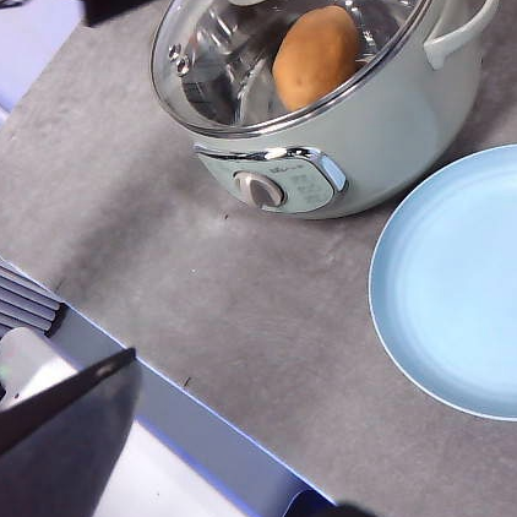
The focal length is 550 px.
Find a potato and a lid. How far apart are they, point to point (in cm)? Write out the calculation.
Potato: pixel (316, 55), depth: about 43.0 cm
Lid: pixel (216, 47), depth: about 47.0 cm
Gap in the image plane: about 8.9 cm
Depth gap = 47.0 - 43.0 = 4.0 cm
Total distance = sqrt(gap in the image plane^2 + depth gap^2) = sqrt(8.9^2 + 4.0^2) = 9.8 cm
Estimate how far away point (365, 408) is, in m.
0.39
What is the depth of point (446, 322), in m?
0.39
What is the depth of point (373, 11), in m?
0.46
